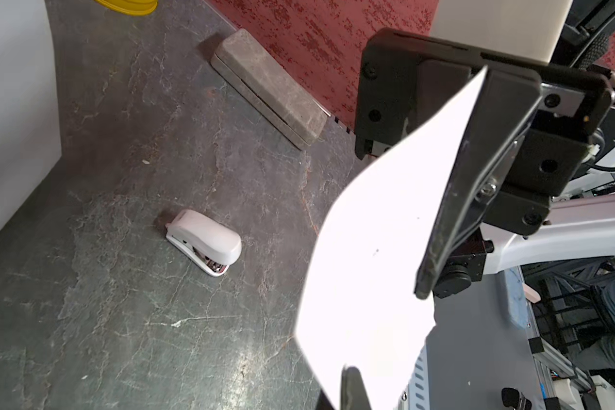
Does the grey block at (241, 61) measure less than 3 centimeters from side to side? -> No
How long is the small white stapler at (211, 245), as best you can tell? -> 60 millimeters
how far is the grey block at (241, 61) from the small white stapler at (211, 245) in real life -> 238 millimeters
